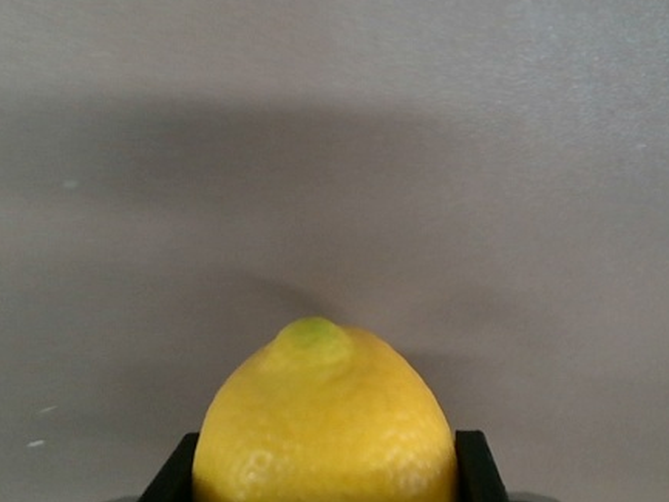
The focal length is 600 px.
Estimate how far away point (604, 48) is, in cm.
17.8
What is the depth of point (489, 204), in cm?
18.9
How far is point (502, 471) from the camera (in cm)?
20.9
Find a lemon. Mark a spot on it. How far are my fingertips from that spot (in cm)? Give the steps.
Where the fingertips would meet: at (333, 456), depth: about 16.4 cm
Lemon: at (326, 451), depth: about 12.1 cm
Forward = object depth - fingertip depth = 12.1 - 16.4 = -4.3 cm
Right of the fingertips: about 0.1 cm
Down from the fingertips: about -1.6 cm
Total distance = sqrt(forward^2 + right^2 + down^2) = sqrt((-4.3)^2 + 0.1^2 + (-1.6)^2) = 4.6 cm
